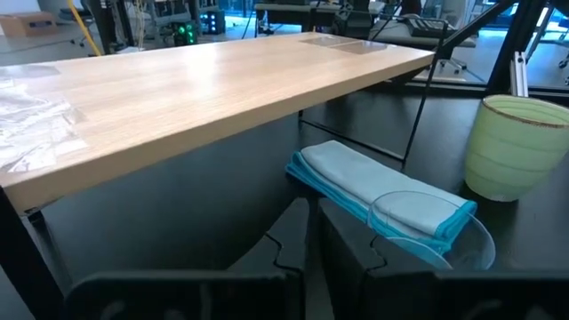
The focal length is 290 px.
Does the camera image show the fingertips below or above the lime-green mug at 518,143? below
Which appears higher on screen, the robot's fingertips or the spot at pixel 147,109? the spot at pixel 147,109
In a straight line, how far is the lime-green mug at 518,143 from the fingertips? 29.3 cm
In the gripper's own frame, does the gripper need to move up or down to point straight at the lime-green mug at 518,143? down
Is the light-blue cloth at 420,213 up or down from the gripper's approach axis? down
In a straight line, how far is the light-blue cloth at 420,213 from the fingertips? 21.2 cm
